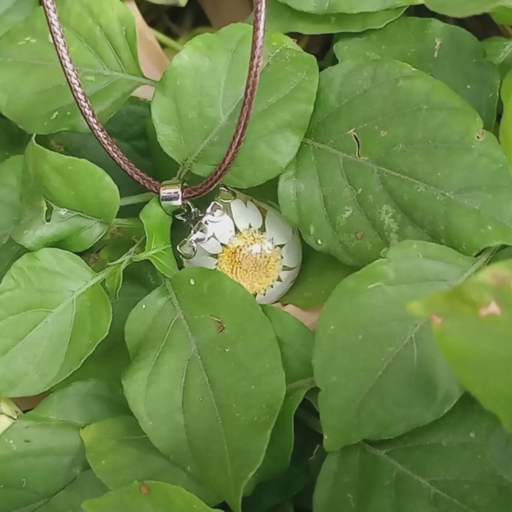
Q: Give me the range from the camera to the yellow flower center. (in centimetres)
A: 21.0 centimeters
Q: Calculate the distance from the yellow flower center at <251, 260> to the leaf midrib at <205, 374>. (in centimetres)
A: 2.8 centimeters
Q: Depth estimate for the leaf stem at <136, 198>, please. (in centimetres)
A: 22.0 centimeters
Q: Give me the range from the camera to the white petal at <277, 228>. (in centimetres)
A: 21.4 centimeters
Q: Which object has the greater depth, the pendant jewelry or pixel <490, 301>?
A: The pendant jewelry
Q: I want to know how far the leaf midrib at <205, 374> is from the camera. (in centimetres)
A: 19.6 centimeters
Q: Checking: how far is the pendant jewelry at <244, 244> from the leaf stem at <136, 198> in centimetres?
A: 2.8 centimeters
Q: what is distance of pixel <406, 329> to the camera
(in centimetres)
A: 18.8 centimeters
